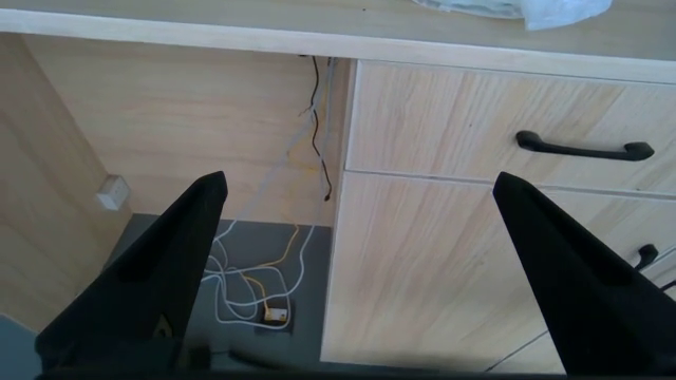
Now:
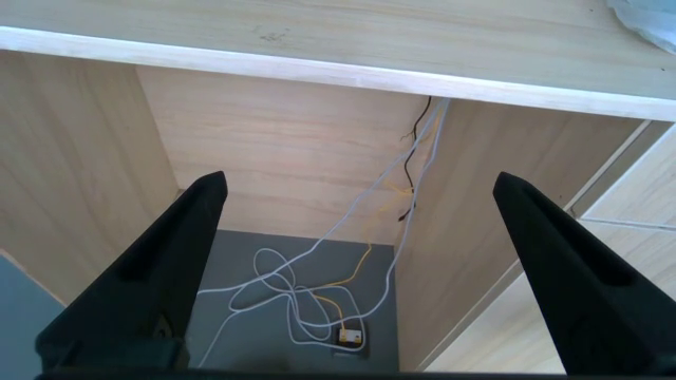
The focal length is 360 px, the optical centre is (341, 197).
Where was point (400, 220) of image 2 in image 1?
[326, 199]
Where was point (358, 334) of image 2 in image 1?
[284, 312]
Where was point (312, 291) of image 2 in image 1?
[242, 272]
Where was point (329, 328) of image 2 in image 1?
[254, 307]
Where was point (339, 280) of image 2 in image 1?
[270, 260]
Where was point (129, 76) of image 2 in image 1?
[21, 57]
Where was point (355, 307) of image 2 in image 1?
[283, 287]
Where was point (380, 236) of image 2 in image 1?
[314, 218]
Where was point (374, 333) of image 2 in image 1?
[300, 311]
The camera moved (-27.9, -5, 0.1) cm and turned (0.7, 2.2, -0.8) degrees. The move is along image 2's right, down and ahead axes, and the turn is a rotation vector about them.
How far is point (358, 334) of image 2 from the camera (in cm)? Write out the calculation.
Match in image 1: (284, 312)
Lens distortion: small
Corrected for the turn = (284, 312) rotated by (-0.7, -2.2, 0.8) degrees = (268, 317)
Shift in x = 268 - 358 = -90 px
Pixels from centre = 268 - 341 = -73 px
Depth = (focal length * move right - pixels from centre * move ahead) / shift = (360 * (-27.9) - (-73) * 0.1) / (-90) = (-10044 - (-7.3)) / (-90) = -10036.7 / (-90) = 111.5 cm
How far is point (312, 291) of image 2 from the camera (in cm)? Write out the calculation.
Match in image 1: (242, 272)
Lens distortion: small
Corrected for the turn = (242, 272) rotated by (-0.7, -2.2, 0.8) degrees = (226, 276)
Shift in x = 226 - 312 = -86 px
Pixels from centre = 226 - 341 = -115 px
Depth = (focal length * move right - pixels from centre * move ahead) / shift = (360 * (-27.9) - (-115) * 0.1) / (-86) = (-10044 - (-11.5)) / (-86) = -10032.5 / (-86) = 116.7 cm
